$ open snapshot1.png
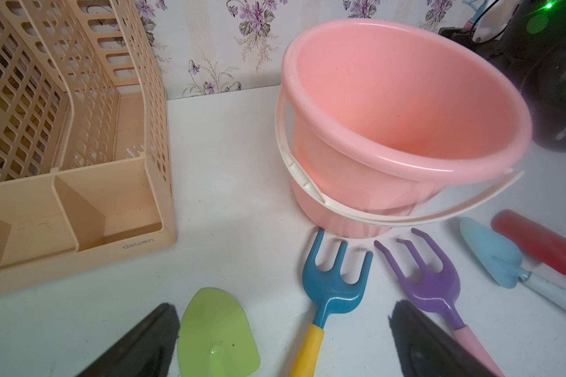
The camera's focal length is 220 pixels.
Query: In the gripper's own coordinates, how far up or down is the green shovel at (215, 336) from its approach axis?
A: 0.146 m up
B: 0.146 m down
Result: B: 0.146 m down
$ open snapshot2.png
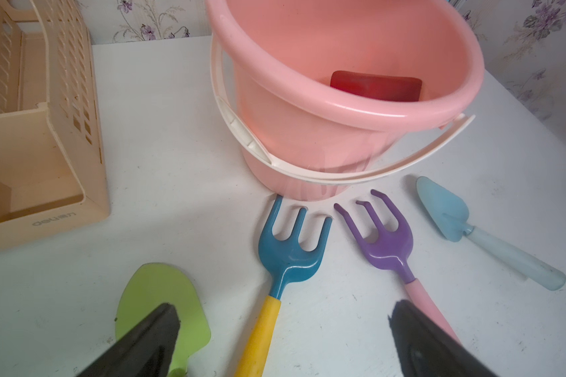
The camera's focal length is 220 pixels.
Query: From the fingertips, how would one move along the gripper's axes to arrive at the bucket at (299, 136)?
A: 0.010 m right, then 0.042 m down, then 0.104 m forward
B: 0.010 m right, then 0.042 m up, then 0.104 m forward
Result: B: 0.010 m right, then 0.042 m up, then 0.104 m forward
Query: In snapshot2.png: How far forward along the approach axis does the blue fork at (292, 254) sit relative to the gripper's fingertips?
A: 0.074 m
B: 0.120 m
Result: B: 0.120 m
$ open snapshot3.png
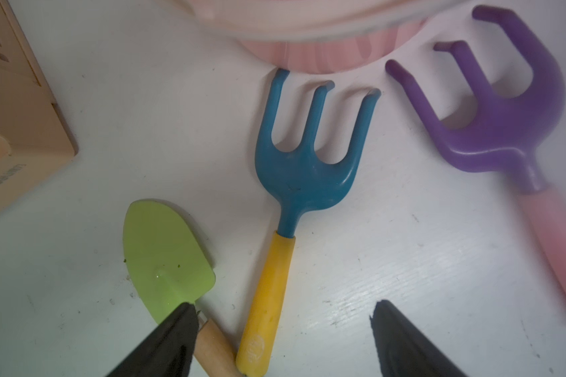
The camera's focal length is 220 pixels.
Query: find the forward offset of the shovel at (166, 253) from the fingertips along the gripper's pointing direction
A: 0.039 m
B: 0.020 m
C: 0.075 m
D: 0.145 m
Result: C: 0.075 m
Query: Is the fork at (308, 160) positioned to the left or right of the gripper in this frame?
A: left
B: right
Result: B: right
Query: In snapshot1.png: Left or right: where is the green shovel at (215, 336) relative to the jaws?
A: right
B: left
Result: B: left
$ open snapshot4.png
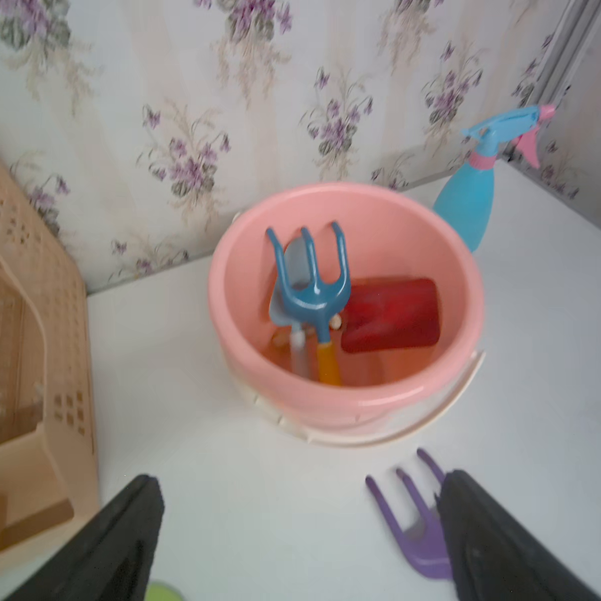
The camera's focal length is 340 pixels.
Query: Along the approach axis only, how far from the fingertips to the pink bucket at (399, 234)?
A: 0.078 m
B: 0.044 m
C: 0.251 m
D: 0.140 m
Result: C: 0.251 m
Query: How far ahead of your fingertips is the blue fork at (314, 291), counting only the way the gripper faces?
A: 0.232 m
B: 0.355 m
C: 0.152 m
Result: A: 0.232 m
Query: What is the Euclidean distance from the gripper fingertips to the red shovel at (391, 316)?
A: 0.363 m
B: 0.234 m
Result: B: 0.234 m
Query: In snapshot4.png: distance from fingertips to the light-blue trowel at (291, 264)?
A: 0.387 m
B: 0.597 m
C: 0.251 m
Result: C: 0.251 m
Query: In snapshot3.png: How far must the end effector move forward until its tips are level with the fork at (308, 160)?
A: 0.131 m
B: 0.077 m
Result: B: 0.077 m
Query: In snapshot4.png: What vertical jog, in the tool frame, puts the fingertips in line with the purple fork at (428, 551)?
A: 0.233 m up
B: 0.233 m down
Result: B: 0.233 m down
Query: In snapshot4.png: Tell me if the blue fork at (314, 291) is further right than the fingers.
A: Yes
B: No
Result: A: Yes
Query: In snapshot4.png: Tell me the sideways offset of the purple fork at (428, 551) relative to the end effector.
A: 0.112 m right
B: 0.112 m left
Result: A: 0.112 m right
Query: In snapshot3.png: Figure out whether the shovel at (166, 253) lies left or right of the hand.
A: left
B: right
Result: A: left
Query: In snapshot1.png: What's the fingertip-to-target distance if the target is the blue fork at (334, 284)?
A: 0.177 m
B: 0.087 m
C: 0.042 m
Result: A: 0.177 m
